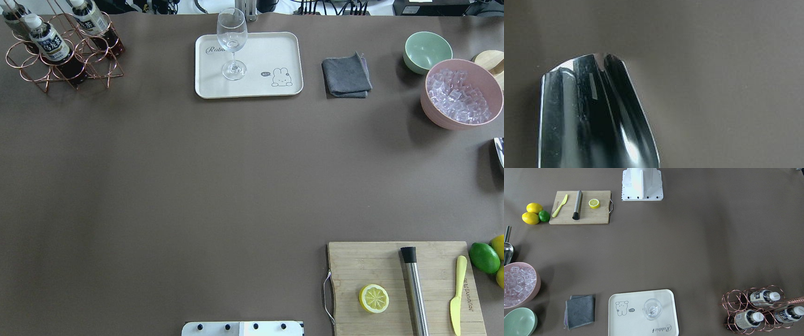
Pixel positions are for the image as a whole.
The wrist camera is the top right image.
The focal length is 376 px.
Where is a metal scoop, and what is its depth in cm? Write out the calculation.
Pixel: (596, 145)
Edge pixels: (538, 160), (659, 160)
Apparent size = 659 - 538 = 121 px
Actual size: about 9.8 cm
Distance = focal length * actual size / apparent size = 376 * 9.8 / 121 = 30.5 cm
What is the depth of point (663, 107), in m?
0.334
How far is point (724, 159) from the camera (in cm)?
33.6
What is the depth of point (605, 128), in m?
0.317
